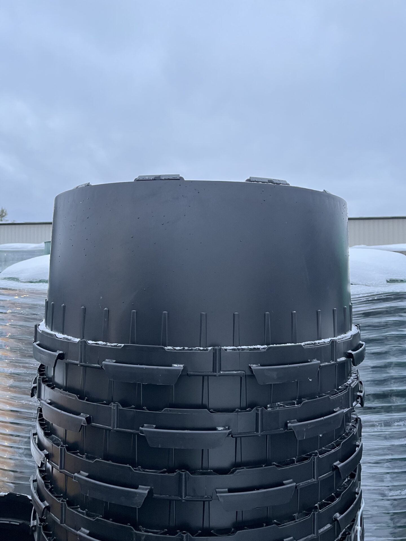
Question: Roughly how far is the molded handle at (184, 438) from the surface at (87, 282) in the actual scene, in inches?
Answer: 14.7

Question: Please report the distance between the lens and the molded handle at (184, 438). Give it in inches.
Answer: 37.5

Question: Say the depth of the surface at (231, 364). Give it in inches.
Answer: 38.2

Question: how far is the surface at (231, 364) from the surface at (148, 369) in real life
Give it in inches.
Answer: 6.3

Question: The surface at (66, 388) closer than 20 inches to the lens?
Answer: No

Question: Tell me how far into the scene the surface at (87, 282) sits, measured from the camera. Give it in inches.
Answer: 41.6

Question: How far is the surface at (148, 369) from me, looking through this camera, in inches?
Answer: 37.9

